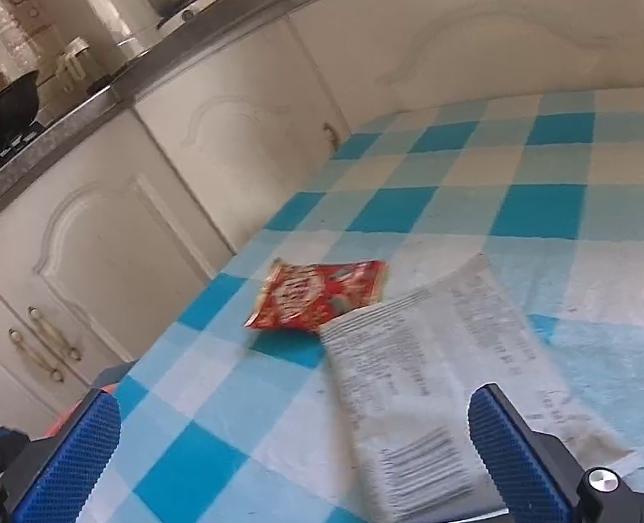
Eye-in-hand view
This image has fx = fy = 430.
Prompt: Judging by depth only, is the red wrapper at (x=320, y=294) nearer to the viewer than the white packet at (x=426, y=403)?
Response: No.

Prompt: Depth reading at pixel (x=193, y=220) in inches? A rough figure will do. Reply in plain English.
Response: From where the picture was taken, pixel (x=193, y=220) is about 33in away.

Prompt: how far away is pixel (x=168, y=376) from the camera in this shot
Measure in inches. A rough figure will do. Reply in plain English.
Response: From the lens, pixel (x=168, y=376) is about 11in away.

Prompt: how far away is the red wrapper at (x=320, y=294) from the white packet at (x=426, y=403)
Measure in inches. A rough figure will do. Reply in plain English.
Response: The distance of the white packet at (x=426, y=403) from the red wrapper at (x=320, y=294) is about 4in.

